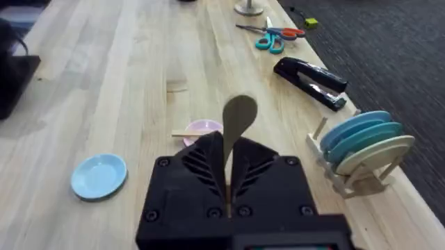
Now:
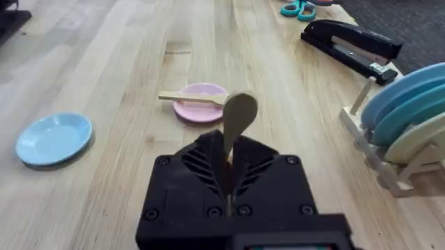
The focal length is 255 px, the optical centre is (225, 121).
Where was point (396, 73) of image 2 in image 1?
[345, 101]
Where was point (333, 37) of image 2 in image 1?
[298, 73]
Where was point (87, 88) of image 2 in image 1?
[111, 129]
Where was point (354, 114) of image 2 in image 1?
[315, 139]
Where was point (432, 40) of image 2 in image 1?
[384, 40]
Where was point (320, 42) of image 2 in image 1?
[288, 75]
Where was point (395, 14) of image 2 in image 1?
[353, 15]
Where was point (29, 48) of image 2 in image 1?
[49, 94]
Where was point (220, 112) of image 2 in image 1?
hidden
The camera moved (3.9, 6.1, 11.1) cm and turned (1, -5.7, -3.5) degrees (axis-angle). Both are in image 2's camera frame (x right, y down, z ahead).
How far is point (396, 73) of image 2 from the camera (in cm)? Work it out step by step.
Match in image 1: (345, 101)
Lens distortion: small
Corrected for the turn = (345, 101) rotated by (-1, 5.7, 3.5) degrees = (378, 113)
Parallax in y = 113 - 73 = 40 px
Pixels from centre = 113 - 121 = -8 px
Depth = (focal length · move down - pixels from centre · move ahead) / parallax = (255 · 6.1 - (-8) · 11.1) / 40 = (1555.5 - (-88.8)) / 40 = 1644.3 / 40 = 41.1 cm
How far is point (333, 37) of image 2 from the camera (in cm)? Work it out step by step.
Match in image 1: (298, 73)
Lens distortion: small
Corrected for the turn = (298, 73) rotated by (-1, 5.7, 3.5) degrees = (329, 81)
Parallax in y = 81 - 37 = 44 px
Pixels from centre = 81 - 121 = -40 px
Depth = (focal length · move down - pixels from centre · move ahead) / parallax = (255 · 6.1 - (-40) · 11.1) / 44 = (1555.5 - (-444)) / 44 = 1999.5 / 44 = 45.4 cm
